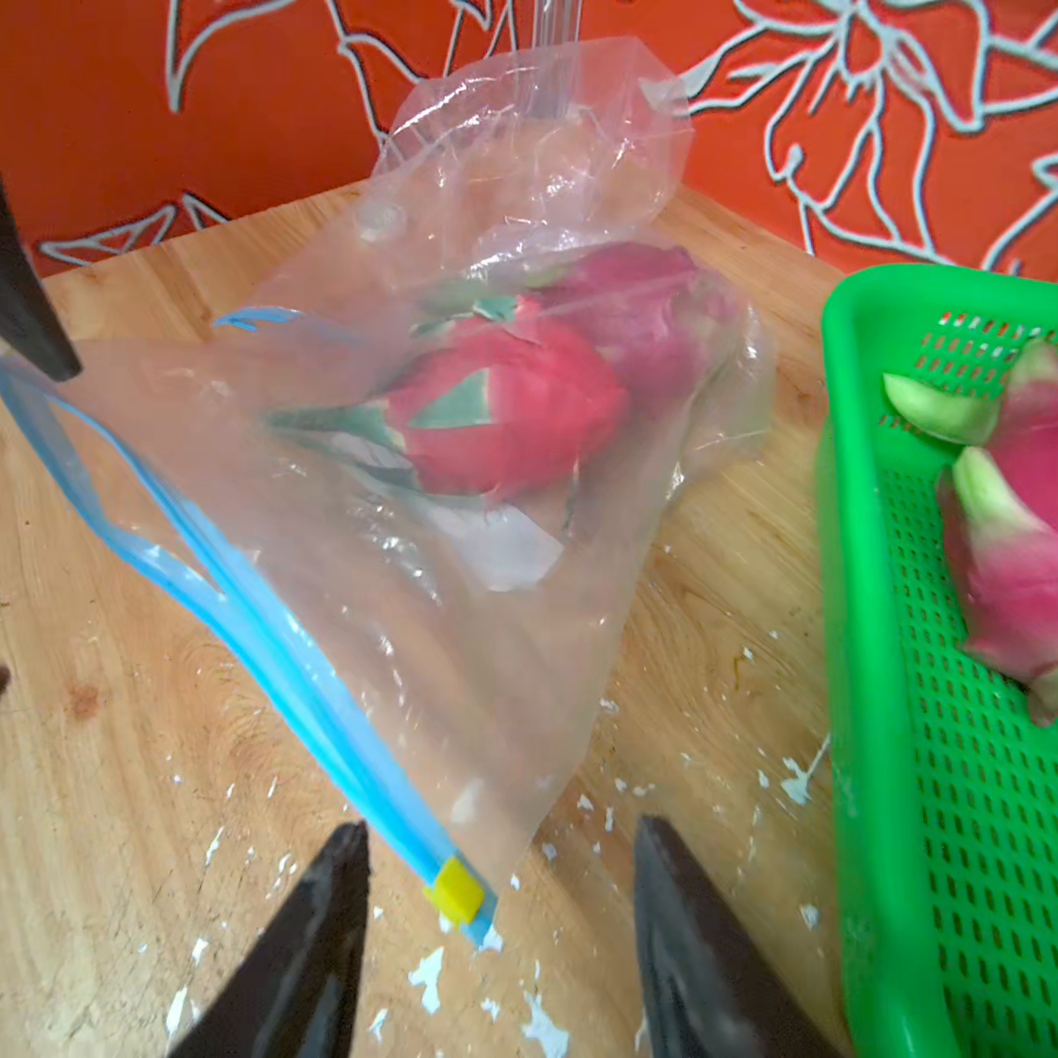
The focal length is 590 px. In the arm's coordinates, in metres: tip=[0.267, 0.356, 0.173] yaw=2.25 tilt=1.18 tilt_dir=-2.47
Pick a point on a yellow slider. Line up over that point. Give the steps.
Yellow slider: at (455, 889)
Going straight down, the gripper lands at: (499, 972)
Error right in the picture: about -0.013 m
Error up in the picture: about 0.011 m
Picture right, in the arm's axes = (cos(yaw), sin(yaw)) = (cos(2.25), sin(2.25)) = (-0.628, 0.778)
Picture up, in the arm's axes = (-sin(yaw), cos(yaw)) = (-0.778, -0.628)
Move = error right * picture right + error up * picture up = -0.013 * (-0.628, 0.778) + 0.011 * (-0.778, -0.628) = (0.000, -0.017) m
Goal = tip + move = (0.267, 0.356) + (0.000, -0.017) = (0.267, 0.339) m
Distance to move = sqrt(0.000^2 + (-0.017)^2) = 0.017 m
Lined up before moving (within 0.02 m)? 0.017 < 0.02, so yes
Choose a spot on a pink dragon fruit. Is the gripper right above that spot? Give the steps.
Pink dragon fruit: at (508, 412)
Going straight down, the gripper lands at: (499, 972)
Error right in the picture: about 0.001 m
Error up in the picture: about 0.191 m
Picture right, in the arm's axes = (cos(yaw), sin(yaw)) = (cos(2.25), sin(2.25)) = (-0.628, 0.778)
Picture up, in the arm's axes = (-sin(yaw), cos(yaw)) = (-0.778, -0.628)
Move = error right * picture right + error up * picture up = 0.001 * (-0.628, 0.778) + 0.191 * (-0.778, -0.628) = (-0.149, -0.119) m
Goal = tip + move = (0.267, 0.356) + (-0.149, -0.119) = (0.118, 0.237) m
Distance to move = sqrt((-0.149)^2 + (-0.119)^2) = 0.191 m
Lined up (within 0.02 m)? 0.191 >= 0.02, so no
